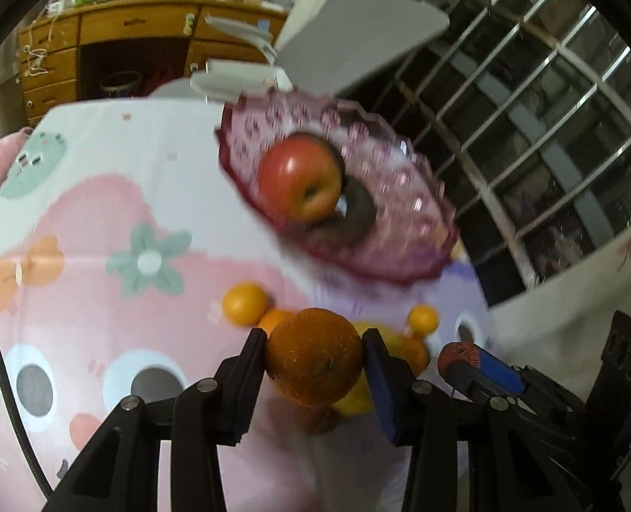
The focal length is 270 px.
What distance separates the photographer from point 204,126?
289 mm

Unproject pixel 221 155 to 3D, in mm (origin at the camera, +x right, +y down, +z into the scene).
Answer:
(-69, -75, 180)

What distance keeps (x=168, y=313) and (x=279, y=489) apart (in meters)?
0.158

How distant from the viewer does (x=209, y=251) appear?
21.4cm

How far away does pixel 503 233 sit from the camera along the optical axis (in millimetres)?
431

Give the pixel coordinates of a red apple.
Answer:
[298, 182]

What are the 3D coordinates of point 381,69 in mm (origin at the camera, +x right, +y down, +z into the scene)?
(126, -356, 407)

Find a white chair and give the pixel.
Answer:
(355, 30)

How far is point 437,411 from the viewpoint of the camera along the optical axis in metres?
0.065

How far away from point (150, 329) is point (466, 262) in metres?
0.426

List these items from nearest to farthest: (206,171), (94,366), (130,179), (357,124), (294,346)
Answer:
(294,346) < (94,366) < (130,179) < (206,171) < (357,124)

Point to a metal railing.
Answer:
(550, 126)

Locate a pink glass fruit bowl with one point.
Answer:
(400, 182)

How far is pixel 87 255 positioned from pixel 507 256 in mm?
625

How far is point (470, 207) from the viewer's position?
1.645 ft

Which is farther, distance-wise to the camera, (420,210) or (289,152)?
(420,210)

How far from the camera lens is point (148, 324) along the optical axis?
0.163 metres

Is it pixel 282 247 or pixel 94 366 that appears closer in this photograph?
pixel 94 366

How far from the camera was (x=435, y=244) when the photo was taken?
26.1 centimetres

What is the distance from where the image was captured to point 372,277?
18.2 cm

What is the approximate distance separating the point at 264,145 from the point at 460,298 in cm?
31.7
